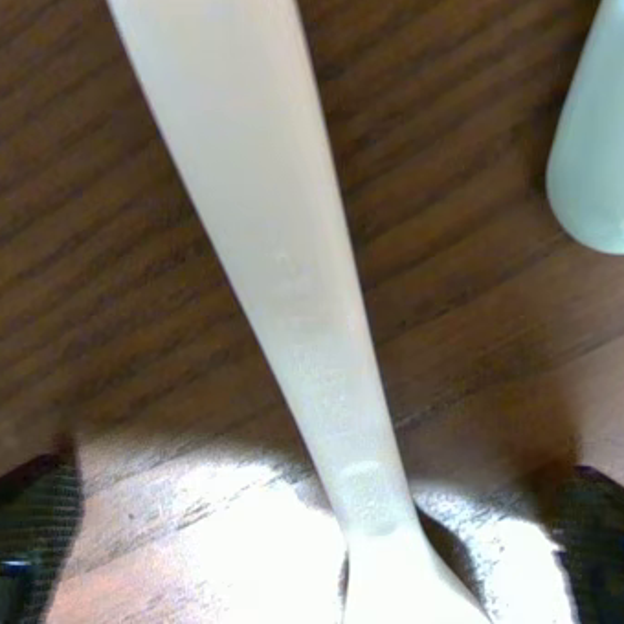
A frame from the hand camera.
The approach depth from the fingertips to the white spoon at x=204, y=15 is about 0.7cm.
In its own frame, the gripper should go toward the white spoon at x=204, y=15 by 1.3cm left and 7.2cm up.
